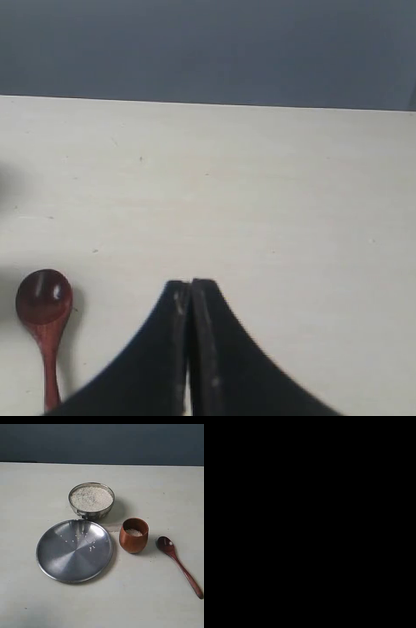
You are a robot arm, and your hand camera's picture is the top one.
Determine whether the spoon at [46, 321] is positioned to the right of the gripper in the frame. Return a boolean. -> False
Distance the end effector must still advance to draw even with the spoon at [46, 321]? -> 0.164 metres from the fingertips.
